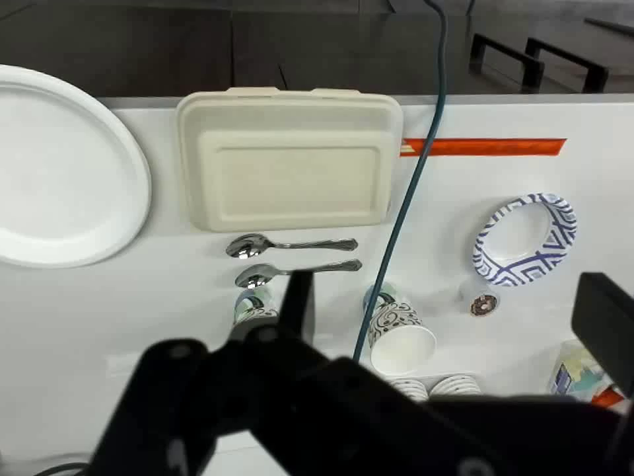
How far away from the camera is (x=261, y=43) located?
844 millimetres

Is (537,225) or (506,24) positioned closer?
(537,225)

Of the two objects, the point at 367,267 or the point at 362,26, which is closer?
the point at 367,267

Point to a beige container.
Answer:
[292,162]

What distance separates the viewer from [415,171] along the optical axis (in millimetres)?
554

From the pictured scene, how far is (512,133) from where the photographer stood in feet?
1.88

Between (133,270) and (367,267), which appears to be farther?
(367,267)

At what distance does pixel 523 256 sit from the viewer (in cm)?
68.1

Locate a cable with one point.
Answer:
(415, 179)

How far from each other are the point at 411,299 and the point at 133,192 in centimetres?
40.2

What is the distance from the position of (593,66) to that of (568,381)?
0.53 metres

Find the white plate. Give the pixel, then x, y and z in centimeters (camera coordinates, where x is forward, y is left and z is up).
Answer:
[35,169], at (52.0, 28.7, 7.0)

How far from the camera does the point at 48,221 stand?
55.4 cm

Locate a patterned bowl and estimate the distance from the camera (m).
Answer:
(523, 238), 0.664 m

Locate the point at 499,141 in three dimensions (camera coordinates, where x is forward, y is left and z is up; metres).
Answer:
(0.575, -0.222, 0.118)

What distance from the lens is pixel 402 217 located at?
0.56 m

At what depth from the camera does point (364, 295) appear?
68.9 centimetres

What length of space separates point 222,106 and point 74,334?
0.39 meters

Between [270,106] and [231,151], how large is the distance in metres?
0.06

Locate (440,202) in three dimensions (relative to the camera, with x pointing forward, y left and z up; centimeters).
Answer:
(61.7, -16.0, 4.6)

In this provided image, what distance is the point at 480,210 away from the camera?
63.3 centimetres
